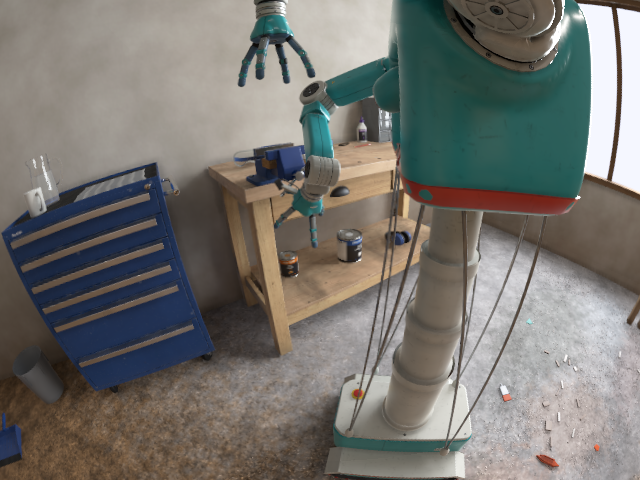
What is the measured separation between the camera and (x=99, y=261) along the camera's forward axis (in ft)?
2.590

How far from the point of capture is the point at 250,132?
1.423m

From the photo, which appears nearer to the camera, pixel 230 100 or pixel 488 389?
pixel 488 389

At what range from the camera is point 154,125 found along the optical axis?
1.129m

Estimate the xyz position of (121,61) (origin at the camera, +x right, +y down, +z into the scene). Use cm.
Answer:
(-93.4, -84.0, 90.4)

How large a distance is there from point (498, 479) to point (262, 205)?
140.4 centimetres

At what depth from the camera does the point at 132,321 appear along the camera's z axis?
94.2 centimetres

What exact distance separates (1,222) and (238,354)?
4.925ft

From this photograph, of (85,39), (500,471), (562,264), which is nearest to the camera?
(500,471)

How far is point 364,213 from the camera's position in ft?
6.938

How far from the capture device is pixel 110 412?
0.932m

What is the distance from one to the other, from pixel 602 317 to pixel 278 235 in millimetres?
2364

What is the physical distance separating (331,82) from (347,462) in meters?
1.185

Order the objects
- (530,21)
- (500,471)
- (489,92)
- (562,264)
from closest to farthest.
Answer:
(530,21), (489,92), (500,471), (562,264)

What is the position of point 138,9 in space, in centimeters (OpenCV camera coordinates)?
(-87.1, -110.6, 82.4)

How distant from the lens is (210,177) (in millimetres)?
1395

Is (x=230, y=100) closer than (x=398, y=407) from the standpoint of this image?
No

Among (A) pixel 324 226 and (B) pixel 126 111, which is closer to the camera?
(B) pixel 126 111

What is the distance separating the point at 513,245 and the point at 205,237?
2.514 meters

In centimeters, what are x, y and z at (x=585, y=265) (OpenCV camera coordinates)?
(235.9, 22.7, 170.7)

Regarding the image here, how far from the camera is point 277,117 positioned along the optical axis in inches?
57.97

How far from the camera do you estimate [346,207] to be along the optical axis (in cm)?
199.4

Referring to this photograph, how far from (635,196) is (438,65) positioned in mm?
2519
